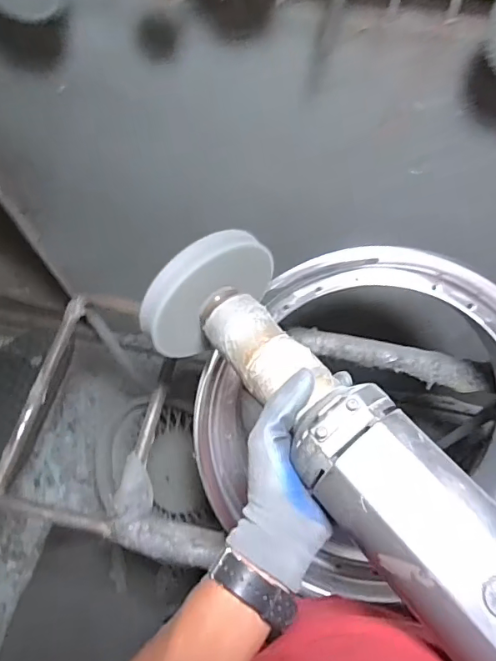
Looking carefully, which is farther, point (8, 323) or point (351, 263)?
point (8, 323)

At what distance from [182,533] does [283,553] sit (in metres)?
0.289

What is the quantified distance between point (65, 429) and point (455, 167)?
3.906 ft

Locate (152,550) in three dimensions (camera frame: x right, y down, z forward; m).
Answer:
(-0.120, 0.279, 0.615)

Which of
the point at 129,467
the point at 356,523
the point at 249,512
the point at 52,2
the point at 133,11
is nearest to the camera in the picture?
the point at 356,523

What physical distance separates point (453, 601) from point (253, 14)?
22.30 inches

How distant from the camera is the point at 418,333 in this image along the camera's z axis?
1.100 m

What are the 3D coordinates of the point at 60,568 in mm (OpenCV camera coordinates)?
(-469, 593, 1216)

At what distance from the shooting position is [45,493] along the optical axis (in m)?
1.297

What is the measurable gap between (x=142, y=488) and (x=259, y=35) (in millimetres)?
595

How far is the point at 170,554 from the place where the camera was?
61.0 centimetres

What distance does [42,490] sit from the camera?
1.298 m

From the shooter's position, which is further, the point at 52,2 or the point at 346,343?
the point at 346,343

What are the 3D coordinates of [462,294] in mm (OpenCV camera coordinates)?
(250, -42, 547)

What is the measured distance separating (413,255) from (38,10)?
0.496 metres

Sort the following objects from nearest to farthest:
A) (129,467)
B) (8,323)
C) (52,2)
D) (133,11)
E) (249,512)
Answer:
(249,512)
(52,2)
(133,11)
(129,467)
(8,323)

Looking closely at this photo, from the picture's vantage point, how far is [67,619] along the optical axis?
3.843 feet

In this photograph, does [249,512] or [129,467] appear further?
[129,467]

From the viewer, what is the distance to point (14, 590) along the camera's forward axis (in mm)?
1211

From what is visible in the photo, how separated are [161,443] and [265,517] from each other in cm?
69.4

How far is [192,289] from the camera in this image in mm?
439

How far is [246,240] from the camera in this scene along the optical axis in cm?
45.5

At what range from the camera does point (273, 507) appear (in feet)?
1.202
